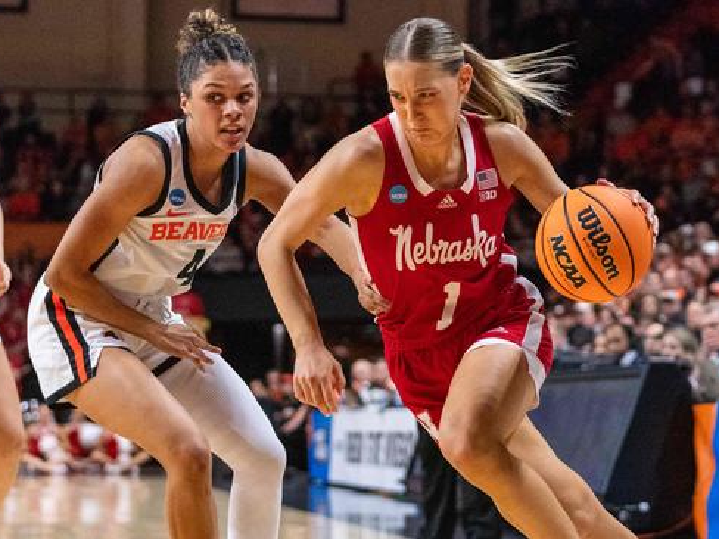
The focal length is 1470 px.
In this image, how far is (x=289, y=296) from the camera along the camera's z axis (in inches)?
166

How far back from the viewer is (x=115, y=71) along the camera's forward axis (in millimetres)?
21116

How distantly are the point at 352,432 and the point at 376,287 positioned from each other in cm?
846

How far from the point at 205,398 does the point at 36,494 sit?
833cm

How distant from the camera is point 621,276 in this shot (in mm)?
4365

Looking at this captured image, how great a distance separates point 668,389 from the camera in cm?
769

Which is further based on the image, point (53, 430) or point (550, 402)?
point (53, 430)

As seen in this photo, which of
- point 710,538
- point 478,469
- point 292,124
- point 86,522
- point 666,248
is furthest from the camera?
point 292,124

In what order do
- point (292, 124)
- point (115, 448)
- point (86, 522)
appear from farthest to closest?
point (292, 124), point (115, 448), point (86, 522)

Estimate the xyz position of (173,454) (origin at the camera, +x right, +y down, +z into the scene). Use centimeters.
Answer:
(-53, 52, 417)

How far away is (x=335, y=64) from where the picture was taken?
22028 mm

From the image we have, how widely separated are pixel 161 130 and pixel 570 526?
1717 millimetres

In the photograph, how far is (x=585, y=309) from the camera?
11663 millimetres

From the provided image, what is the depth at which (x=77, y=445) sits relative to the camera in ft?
54.4

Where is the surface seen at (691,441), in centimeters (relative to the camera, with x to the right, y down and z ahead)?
(171, 88, 761)

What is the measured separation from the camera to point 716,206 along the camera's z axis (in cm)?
1559

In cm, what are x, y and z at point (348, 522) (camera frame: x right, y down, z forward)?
(-7, 161, 937)

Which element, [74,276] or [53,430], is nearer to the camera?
[74,276]

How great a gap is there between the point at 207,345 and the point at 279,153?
51.9ft

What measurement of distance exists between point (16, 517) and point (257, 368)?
9.47 metres

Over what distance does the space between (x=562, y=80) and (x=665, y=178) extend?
466cm

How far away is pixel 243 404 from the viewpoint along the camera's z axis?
454 centimetres
